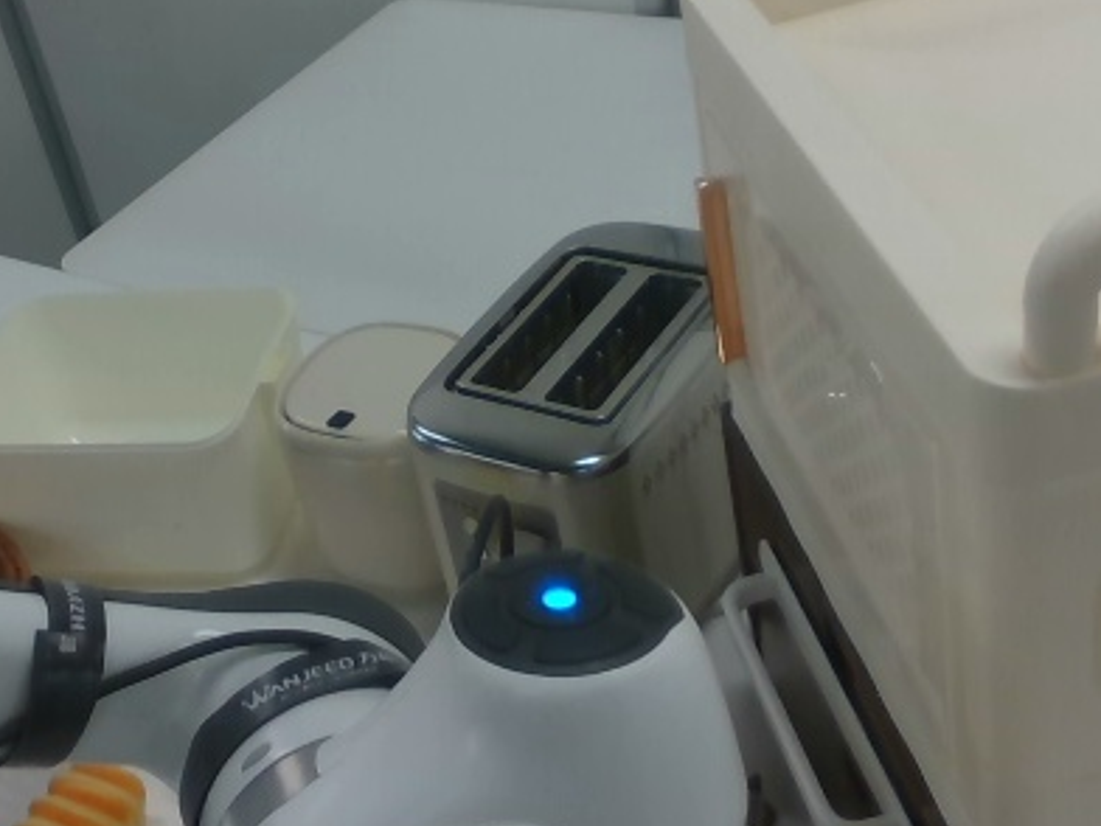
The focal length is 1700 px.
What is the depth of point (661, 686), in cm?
50.5
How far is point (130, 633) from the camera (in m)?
0.588
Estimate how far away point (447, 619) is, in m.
0.533
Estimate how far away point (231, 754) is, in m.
0.563
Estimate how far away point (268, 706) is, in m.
0.569
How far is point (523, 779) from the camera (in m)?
0.506
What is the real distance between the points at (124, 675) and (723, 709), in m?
0.201
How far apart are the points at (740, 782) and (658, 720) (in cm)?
5.4
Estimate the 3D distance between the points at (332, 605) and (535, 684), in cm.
13.3
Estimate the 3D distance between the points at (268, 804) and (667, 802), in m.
0.123
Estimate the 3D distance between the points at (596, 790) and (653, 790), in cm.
1.8
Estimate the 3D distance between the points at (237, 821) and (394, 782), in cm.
6.0
